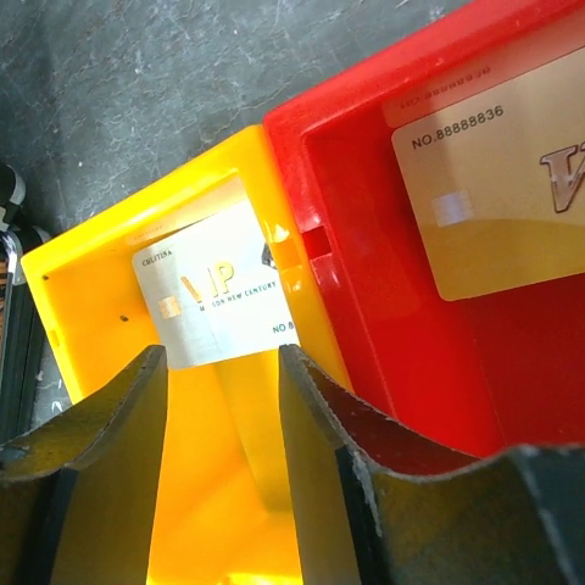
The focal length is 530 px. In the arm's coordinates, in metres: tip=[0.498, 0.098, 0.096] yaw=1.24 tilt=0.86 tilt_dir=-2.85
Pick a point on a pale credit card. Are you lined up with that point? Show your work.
Pale credit card: pixel (577, 171)
Going straight down, the gripper lands at: (338, 298)
Offset right in the image ≈ 0.078 m
Offset up in the image ≈ 0.051 m
Image right, in the arm's axes = (cos(yaw), sin(yaw)) = (cos(1.24), sin(1.24)) = (0.325, 0.946)
Image up, in the arm's axes = (-sin(yaw), cos(yaw)) = (-0.946, 0.325)
Move = offset right × image right + offset up × image up = 0.078 × (0.325, 0.946) + 0.051 × (-0.946, 0.325) = (-0.023, 0.090) m
Target = tip + move = (0.498, 0.098) + (-0.023, 0.090) = (0.475, 0.188) m
Length of the move = √((-0.023)² + 0.090²) = 0.093 m
Lined up (within 0.02 m)? 0.093 ≥ 0.02, so no
